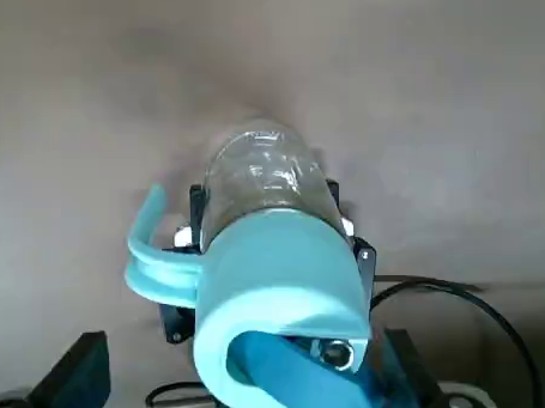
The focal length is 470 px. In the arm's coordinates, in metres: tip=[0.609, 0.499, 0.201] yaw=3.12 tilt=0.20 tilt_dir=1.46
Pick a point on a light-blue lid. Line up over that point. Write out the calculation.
Light-blue lid: pixel (278, 302)
Going straight down, the gripper lands at: (248, 334)
Error right in the image ≈ 0.010 m
Error up in the image ≈ 0.024 m
Image right, in the arm's axes = (cos(yaw), sin(yaw)) = (cos(3.12), sin(3.12)) = (-1.000, 0.022)
Image up, in the arm's axes = (-sin(yaw), cos(yaw)) = (-0.022, -1.000)
Move = error right * image right + error up * image up = 0.010 * (-1.000, 0.022) + 0.024 * (-0.022, -1.000) = (-0.011, -0.024) m
Target = tip + move = (0.609, 0.499) + (-0.011, -0.024) = (0.598, 0.475) m
Length of the move = sqrt((-0.011)^2 + (-0.024)^2) = 0.026 m
Already lined up (within 0.02 m)? 0.026 >= 0.02, so no
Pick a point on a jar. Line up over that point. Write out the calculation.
Jar: pixel (262, 169)
Going straight down, the gripper lands at: (248, 334)
Error right in the image ≈ 0.001 m
Error up in the image ≈ 0.031 m
Image right, in the arm's axes = (cos(yaw), sin(yaw)) = (cos(3.12), sin(3.12)) = (-1.000, 0.022)
Image up, in the arm's axes = (-sin(yaw), cos(yaw)) = (-0.022, -1.000)
Move = error right * image right + error up * image up = 0.001 * (-1.000, 0.022) + 0.031 * (-0.022, -1.000) = (-0.002, -0.031) m
Target = tip + move = (0.609, 0.499) + (-0.002, -0.031) = (0.607, 0.468) m
Length of the move = sqrt((-0.002)^2 + (-0.031)^2) = 0.031 m
Already lined up (within 0.02 m)? 0.031 >= 0.02, so no
